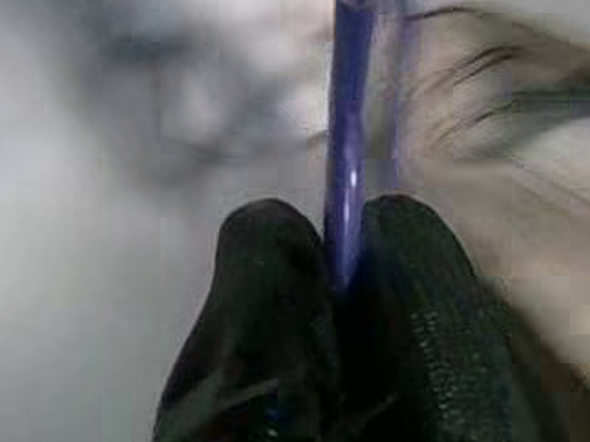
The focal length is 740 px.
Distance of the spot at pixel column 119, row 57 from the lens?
I'd say 23.9 centimetres.
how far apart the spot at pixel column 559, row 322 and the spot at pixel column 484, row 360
I get 16.6 centimetres.
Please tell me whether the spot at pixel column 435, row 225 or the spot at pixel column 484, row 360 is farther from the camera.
It's the spot at pixel column 435, row 225.
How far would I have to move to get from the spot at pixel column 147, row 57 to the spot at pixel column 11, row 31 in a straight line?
My estimate is 4.3 centimetres.
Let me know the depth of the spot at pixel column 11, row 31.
The depth is 22.7 centimetres.
